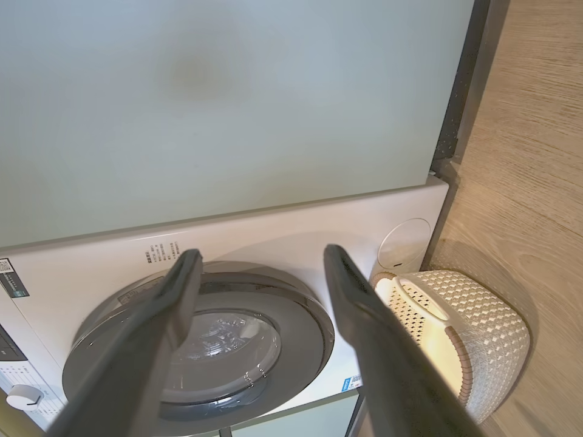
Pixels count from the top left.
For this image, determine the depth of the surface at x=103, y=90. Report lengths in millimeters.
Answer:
approx. 282 mm
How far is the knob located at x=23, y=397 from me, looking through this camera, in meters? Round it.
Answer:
approx. 0.43 m
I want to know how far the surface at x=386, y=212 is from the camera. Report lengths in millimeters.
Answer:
approx. 507 mm
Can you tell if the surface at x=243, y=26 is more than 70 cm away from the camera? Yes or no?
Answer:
no
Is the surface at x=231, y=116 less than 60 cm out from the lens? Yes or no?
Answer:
yes
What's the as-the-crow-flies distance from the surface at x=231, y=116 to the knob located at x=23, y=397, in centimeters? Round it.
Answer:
approx. 56 cm
